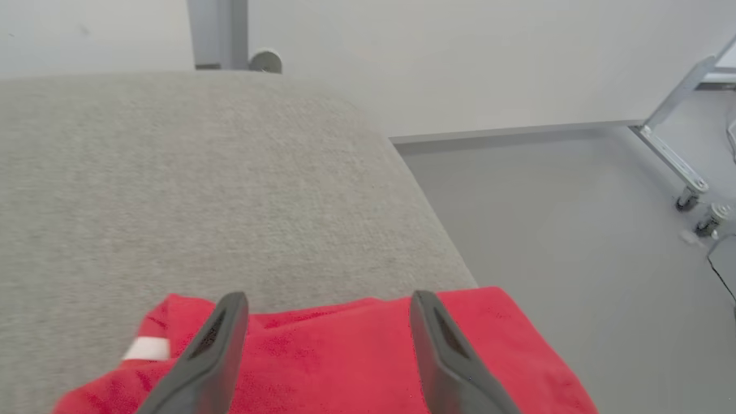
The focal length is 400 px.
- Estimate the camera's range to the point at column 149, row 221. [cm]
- Approximately 21.0 centimetres.
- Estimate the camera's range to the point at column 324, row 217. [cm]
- Approximately 24.5 centimetres.
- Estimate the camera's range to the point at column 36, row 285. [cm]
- Approximately 16.8 centimetres.
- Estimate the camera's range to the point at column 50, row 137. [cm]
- Approximately 23.5 centimetres.
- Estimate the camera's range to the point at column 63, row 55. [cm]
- Approximately 38.6 centimetres.
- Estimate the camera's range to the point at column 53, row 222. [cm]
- Approximately 19.3 centimetres.
